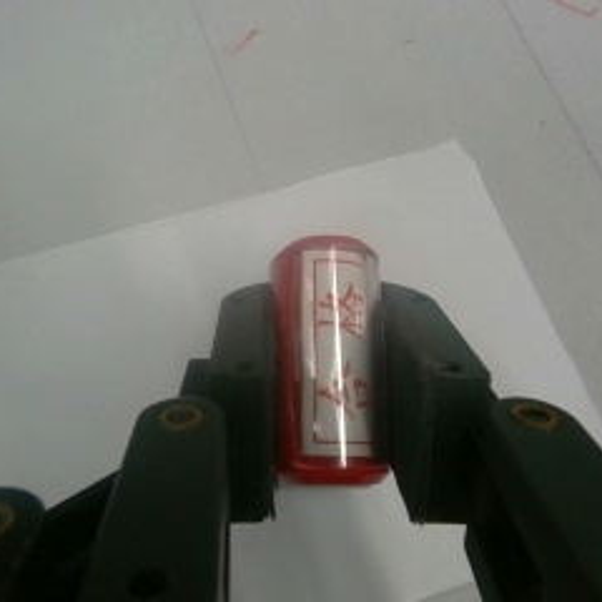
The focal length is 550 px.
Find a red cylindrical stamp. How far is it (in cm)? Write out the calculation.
Pixel: (324, 269)
Edges: (325, 236), (332, 482)
Size in pixels = sqrt((332 - 325)^2 + (482 - 236)^2) = 246 px
True size ≈ 4.2 cm
Depth = focal length * true size / size in pixels = 550 * 4.2 / 246 = 9.4 cm
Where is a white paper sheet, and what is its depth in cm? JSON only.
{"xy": [71, 329], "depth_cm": 13.6}
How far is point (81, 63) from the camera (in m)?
0.16
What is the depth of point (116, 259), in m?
0.14
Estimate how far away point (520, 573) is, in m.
0.06
